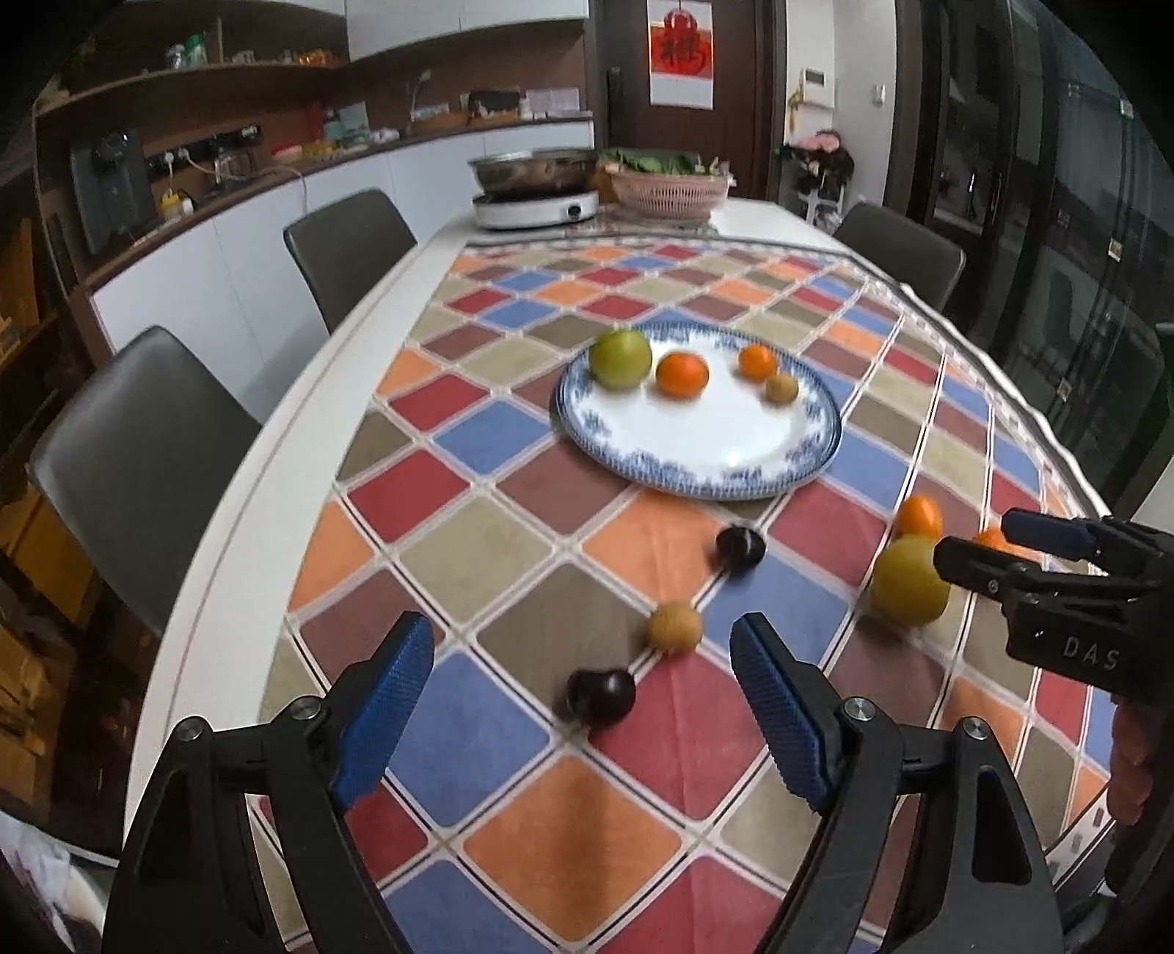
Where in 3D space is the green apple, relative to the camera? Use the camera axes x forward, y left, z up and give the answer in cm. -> (31.7, -2.9, 10.2)
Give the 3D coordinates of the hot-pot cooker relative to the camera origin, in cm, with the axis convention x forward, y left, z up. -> (67.2, 8.8, 55.9)
